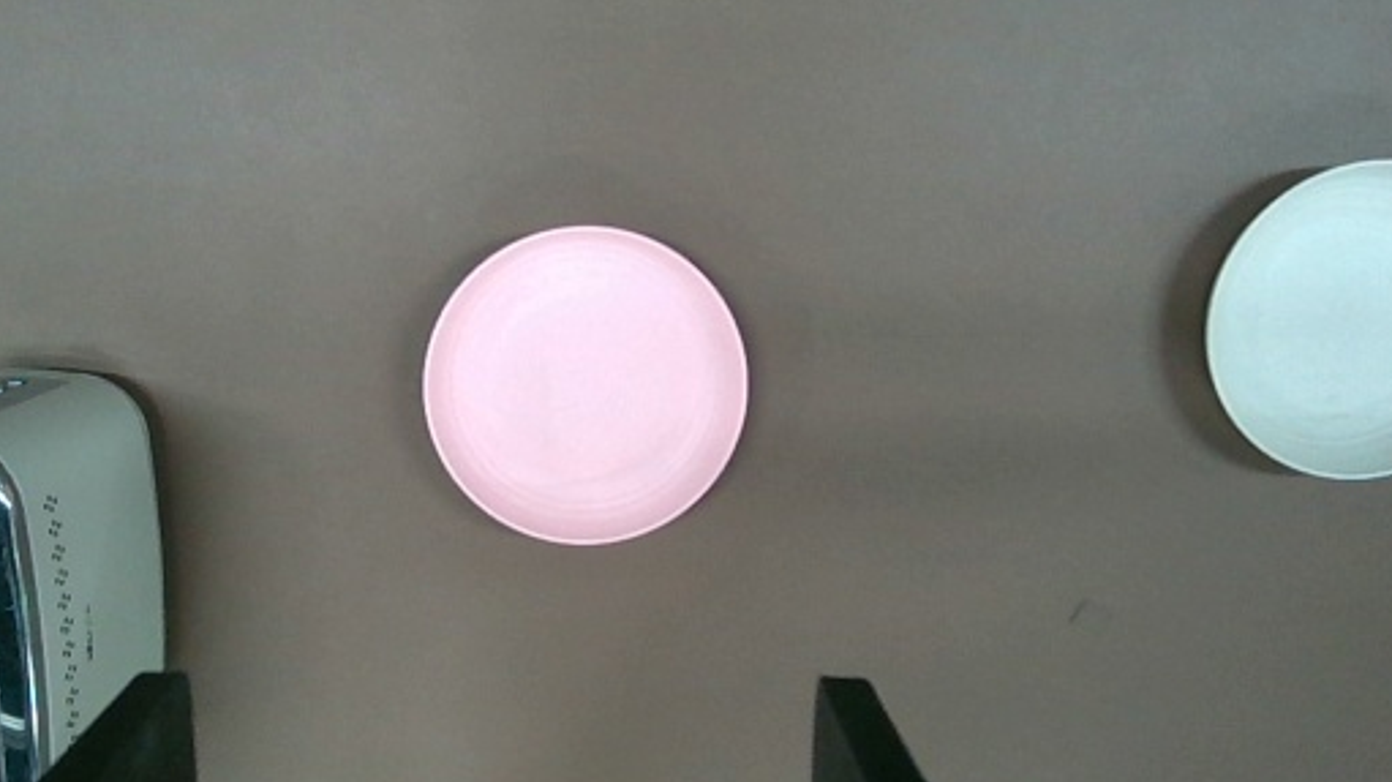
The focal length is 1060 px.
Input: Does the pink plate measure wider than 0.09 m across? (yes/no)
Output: Yes
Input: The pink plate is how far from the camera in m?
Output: About 0.667 m
